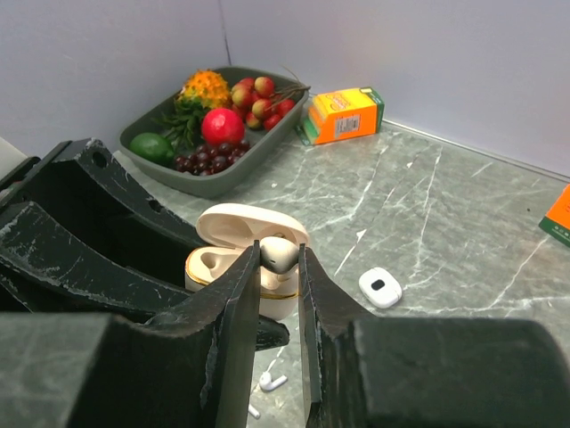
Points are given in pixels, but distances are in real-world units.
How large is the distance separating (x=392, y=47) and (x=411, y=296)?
1.524 ft

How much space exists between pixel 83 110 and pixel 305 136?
0.42m

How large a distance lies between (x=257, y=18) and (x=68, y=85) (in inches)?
16.44

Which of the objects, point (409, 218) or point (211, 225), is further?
point (409, 218)

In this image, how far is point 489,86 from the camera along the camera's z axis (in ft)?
1.98

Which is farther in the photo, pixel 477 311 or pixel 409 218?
pixel 409 218

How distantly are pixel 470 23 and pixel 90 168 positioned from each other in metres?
0.63

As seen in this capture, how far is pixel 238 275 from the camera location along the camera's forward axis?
0.11 metres

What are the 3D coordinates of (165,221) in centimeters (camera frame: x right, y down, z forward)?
(-6.1, 0.5, 16.8)

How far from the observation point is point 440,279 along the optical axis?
1.579 ft

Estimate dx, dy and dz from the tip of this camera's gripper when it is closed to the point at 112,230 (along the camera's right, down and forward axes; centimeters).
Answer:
(-7.9, -1.0, 1.6)

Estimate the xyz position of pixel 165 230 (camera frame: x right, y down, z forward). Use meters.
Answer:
(-0.059, 0.009, 0.163)

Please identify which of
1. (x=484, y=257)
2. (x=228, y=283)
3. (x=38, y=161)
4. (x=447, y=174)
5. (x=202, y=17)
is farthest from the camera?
(x=202, y=17)

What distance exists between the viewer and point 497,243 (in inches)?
20.45

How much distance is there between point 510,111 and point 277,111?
0.42 meters

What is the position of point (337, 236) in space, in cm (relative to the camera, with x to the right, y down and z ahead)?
(7.0, 3.8, 53.7)

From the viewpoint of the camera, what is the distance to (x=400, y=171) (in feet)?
2.08

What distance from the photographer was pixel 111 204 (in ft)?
0.51

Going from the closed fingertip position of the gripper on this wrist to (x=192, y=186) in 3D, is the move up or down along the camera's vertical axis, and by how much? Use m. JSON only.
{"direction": "up", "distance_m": 0.060}

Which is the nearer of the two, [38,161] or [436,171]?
[38,161]

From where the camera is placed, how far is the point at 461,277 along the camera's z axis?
0.48 meters

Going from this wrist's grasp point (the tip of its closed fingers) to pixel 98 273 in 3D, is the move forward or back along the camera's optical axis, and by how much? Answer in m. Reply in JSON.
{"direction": "back", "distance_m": 0.021}

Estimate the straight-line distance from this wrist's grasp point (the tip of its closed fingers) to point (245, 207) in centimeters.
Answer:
2.9

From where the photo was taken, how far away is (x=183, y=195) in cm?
60.4

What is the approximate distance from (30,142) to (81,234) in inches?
22.83

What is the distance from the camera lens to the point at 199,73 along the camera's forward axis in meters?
0.69

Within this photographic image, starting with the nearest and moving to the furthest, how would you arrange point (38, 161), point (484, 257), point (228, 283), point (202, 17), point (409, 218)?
point (228, 283) → point (38, 161) → point (484, 257) → point (409, 218) → point (202, 17)
